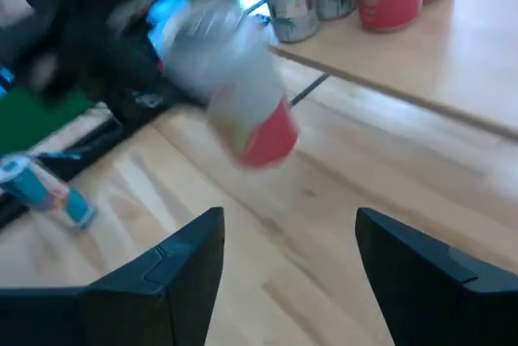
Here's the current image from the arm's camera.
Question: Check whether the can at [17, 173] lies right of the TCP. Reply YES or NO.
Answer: NO

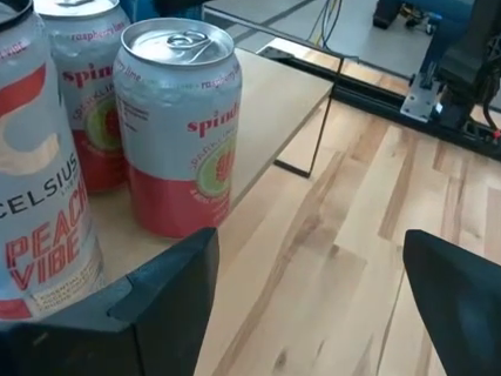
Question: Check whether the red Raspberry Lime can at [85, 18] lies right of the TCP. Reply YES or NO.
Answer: NO

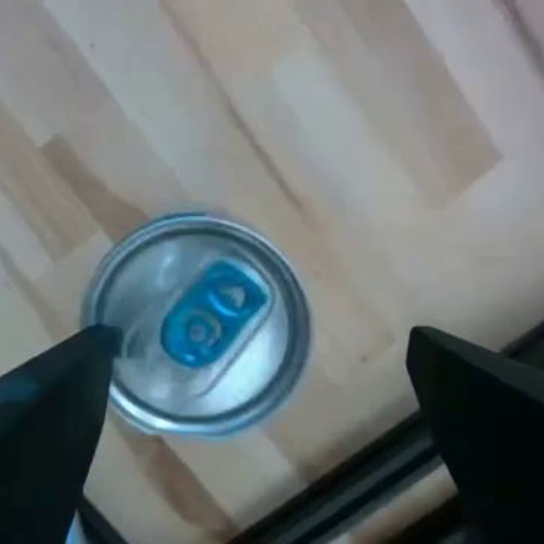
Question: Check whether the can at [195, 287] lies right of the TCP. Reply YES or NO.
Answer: NO

